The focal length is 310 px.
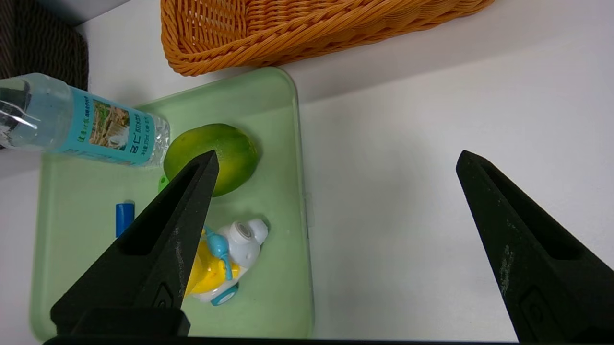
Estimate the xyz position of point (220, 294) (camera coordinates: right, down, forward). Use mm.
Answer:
(-78, 104, 273)

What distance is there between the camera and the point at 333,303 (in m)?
0.260

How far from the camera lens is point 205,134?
0.876 feet

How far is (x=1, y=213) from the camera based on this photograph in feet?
1.511

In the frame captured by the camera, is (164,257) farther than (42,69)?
No

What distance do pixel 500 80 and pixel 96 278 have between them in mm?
287

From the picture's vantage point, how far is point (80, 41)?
432 mm

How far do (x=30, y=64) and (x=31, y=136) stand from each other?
184mm

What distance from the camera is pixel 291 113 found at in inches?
12.07

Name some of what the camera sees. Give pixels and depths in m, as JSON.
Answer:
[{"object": "duck toy", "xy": [226, 258], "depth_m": 0.245}, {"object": "bottle", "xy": [86, 127], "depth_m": 0.265}, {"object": "orange basket", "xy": [269, 42], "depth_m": 0.220}]

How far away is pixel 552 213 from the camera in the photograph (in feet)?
0.716

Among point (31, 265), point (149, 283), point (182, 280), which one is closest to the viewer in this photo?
point (149, 283)

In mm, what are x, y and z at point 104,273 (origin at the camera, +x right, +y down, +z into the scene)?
(-47, 22, 71)

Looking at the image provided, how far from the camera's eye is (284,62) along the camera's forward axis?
314 mm

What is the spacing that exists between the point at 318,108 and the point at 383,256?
0.148m

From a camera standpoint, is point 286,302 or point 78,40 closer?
point 286,302

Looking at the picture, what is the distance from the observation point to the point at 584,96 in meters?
0.225
